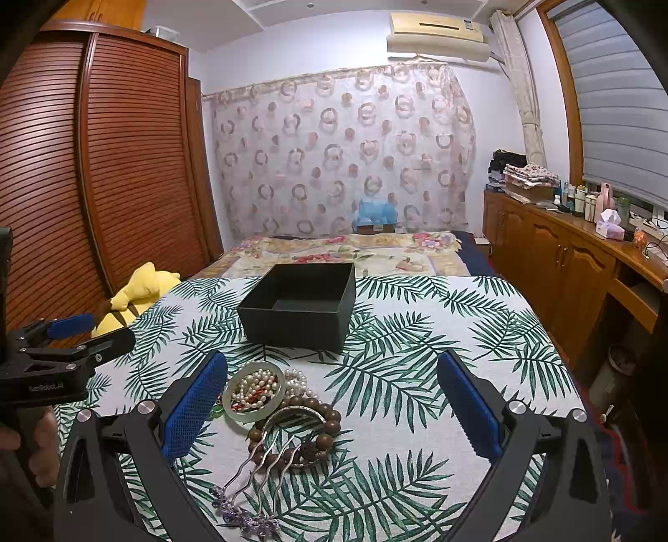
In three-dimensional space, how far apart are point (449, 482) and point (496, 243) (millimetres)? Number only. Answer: 2079
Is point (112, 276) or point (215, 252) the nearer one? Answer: point (112, 276)
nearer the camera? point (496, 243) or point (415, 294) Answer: point (415, 294)
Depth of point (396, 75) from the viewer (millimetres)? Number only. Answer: 1562
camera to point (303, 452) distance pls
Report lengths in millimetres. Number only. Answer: 169
